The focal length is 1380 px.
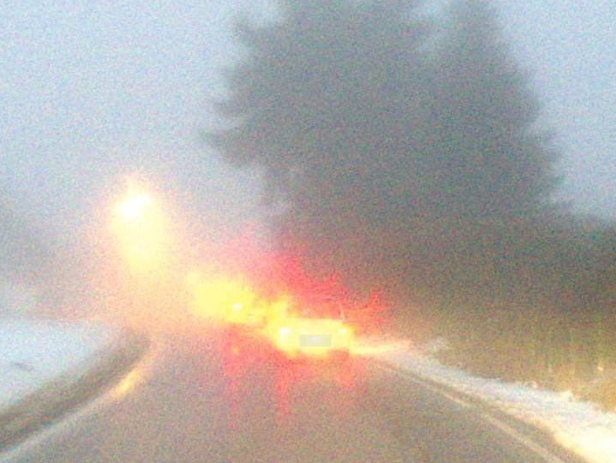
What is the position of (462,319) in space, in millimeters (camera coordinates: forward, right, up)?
(31489, 3534, -1924)

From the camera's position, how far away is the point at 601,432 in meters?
13.2

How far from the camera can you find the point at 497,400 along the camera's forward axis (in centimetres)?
1845

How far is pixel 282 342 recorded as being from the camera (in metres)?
28.7

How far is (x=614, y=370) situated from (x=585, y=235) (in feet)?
49.6

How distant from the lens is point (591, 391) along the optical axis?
18059 mm

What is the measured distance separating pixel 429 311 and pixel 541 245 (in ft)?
10.6

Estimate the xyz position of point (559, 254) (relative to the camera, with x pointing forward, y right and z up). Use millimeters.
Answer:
(32057, 5883, -514)

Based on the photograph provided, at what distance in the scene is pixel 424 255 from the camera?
3406 centimetres

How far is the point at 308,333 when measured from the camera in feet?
94.2

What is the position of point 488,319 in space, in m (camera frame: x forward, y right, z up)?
(31.92, 4.20, -1.96)

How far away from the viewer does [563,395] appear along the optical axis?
18368mm

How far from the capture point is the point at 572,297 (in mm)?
22386

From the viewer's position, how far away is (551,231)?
105 ft

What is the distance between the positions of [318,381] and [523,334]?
5867mm
